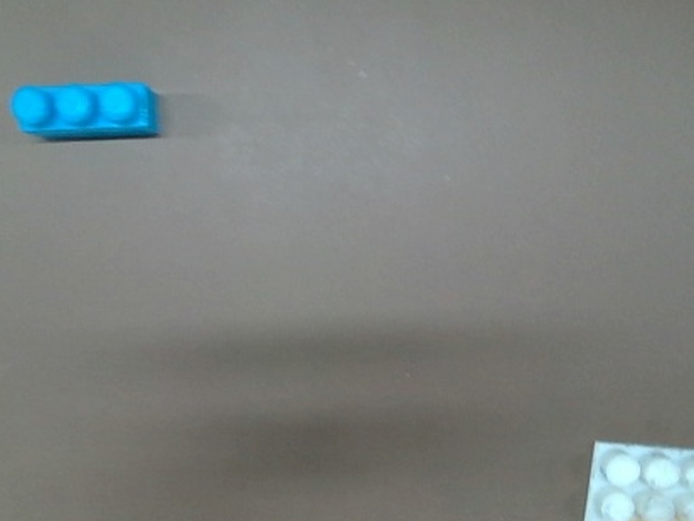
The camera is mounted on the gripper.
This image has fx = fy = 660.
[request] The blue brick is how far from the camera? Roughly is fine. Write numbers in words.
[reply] Forty-six centimetres
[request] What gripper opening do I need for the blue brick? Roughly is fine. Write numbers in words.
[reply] Four centimetres
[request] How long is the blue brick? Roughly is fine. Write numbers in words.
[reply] Ten centimetres
